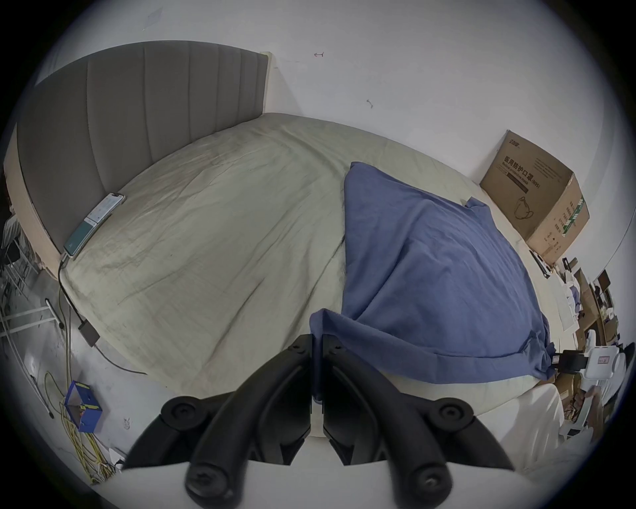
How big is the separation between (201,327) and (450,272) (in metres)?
0.326

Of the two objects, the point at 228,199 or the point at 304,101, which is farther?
the point at 304,101

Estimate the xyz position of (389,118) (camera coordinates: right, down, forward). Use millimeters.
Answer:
(396, -766, 824)

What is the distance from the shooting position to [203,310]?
15.4 cm

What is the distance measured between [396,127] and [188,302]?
3.908 feet

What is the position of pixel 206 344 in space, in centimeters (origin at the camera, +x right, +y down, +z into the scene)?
(-9.8, 7.8, 13.5)

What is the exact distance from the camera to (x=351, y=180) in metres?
0.361

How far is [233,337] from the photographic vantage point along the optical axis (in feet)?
0.478

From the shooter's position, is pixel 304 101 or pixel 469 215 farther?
pixel 304 101

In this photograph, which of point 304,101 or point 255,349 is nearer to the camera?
point 255,349

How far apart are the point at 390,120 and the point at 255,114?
2.401ft

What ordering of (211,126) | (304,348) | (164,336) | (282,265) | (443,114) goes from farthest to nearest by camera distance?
(443,114), (211,126), (282,265), (164,336), (304,348)

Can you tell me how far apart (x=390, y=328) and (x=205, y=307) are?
0.182 metres

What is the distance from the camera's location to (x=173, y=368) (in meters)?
0.111

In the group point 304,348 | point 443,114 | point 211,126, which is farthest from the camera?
point 443,114

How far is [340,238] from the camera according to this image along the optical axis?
25.5 cm

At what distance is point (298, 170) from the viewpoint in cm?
36.9

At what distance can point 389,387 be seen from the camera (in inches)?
2.17

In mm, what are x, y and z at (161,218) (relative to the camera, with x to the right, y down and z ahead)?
(-236, -55, 216)

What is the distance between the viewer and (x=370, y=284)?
203 mm

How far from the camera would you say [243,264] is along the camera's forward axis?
0.198 meters

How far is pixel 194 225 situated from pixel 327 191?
0.753 feet

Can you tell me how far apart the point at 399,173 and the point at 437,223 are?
252mm
